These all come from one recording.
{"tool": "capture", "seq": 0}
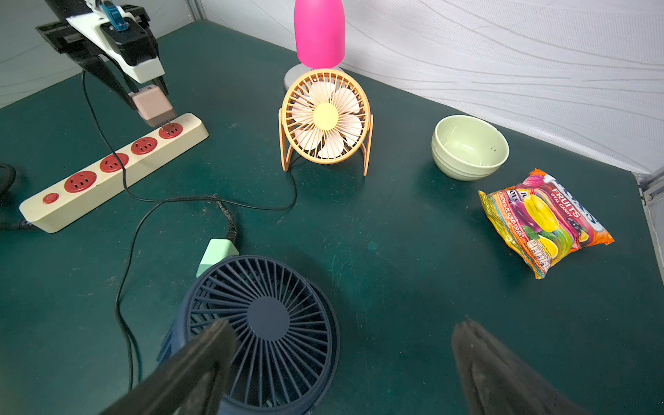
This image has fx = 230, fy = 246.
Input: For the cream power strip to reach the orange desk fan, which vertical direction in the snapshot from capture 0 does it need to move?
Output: up
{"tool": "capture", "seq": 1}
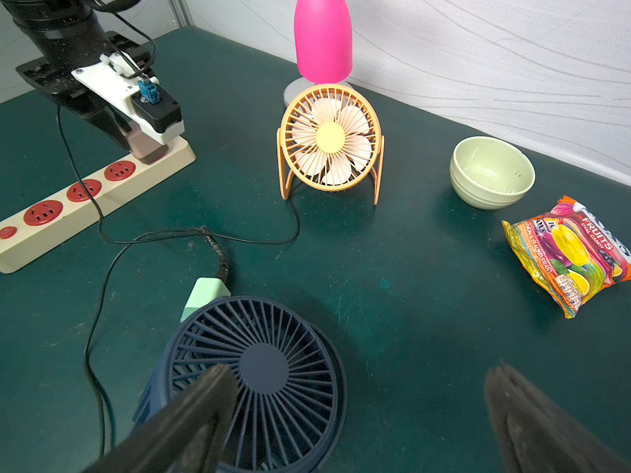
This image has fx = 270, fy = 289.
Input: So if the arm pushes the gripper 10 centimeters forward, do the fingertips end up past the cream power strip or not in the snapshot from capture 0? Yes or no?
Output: no
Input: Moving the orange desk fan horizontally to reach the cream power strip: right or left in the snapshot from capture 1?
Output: left
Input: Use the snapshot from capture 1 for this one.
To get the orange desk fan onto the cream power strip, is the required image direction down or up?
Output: down
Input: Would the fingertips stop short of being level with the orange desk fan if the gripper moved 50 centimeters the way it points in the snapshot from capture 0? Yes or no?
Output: no
